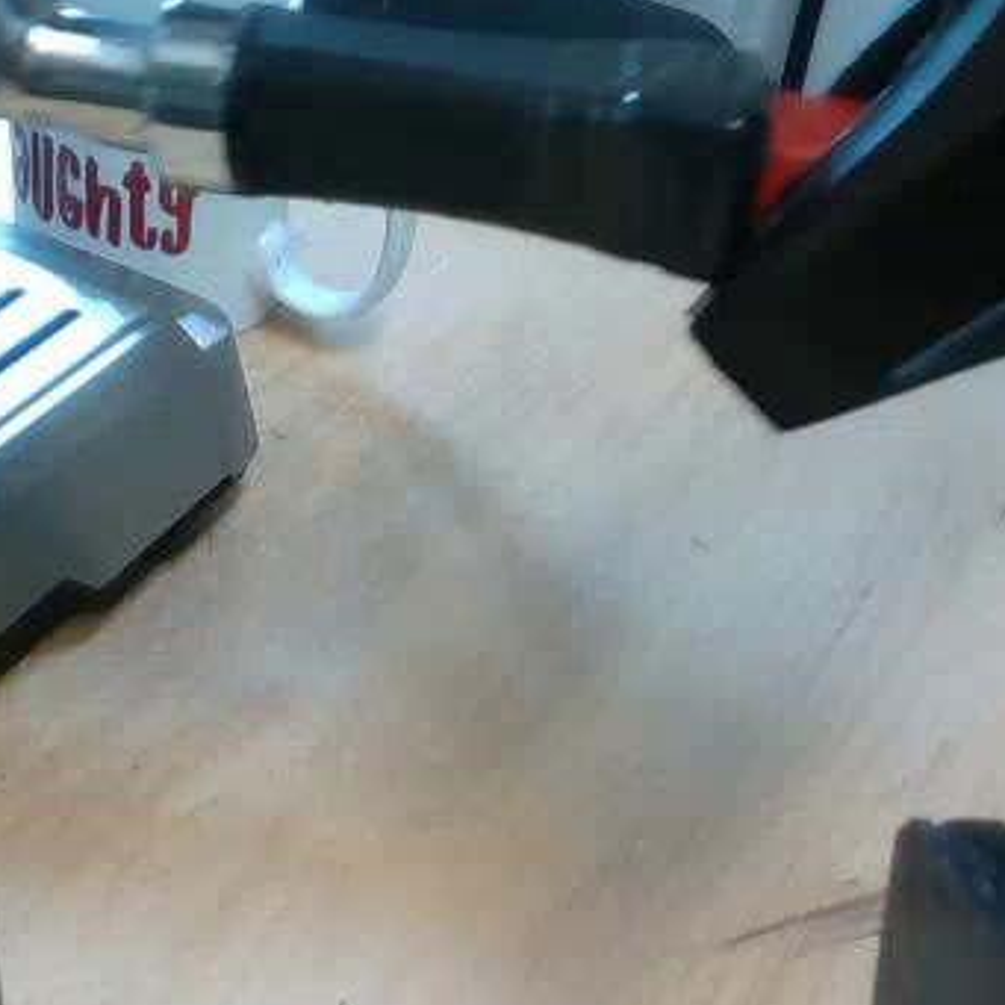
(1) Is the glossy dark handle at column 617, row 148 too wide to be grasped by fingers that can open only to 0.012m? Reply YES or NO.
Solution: YES
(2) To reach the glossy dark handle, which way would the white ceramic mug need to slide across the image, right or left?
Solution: right
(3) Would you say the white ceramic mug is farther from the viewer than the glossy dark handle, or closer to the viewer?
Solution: farther
